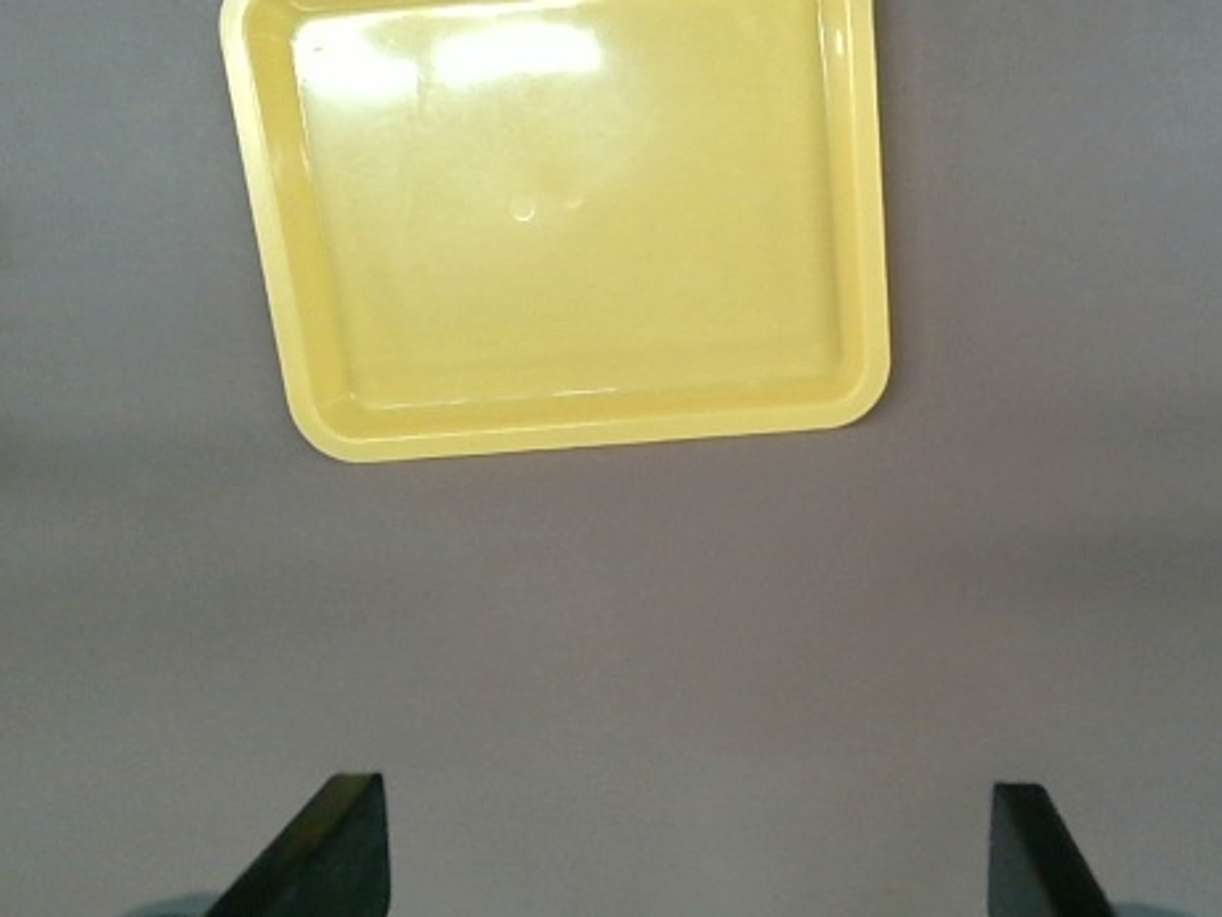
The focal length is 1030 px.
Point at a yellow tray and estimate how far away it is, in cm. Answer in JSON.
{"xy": [561, 171], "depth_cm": 56.7}
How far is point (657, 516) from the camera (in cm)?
61.2
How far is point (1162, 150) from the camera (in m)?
0.56
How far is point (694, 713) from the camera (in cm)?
64.0
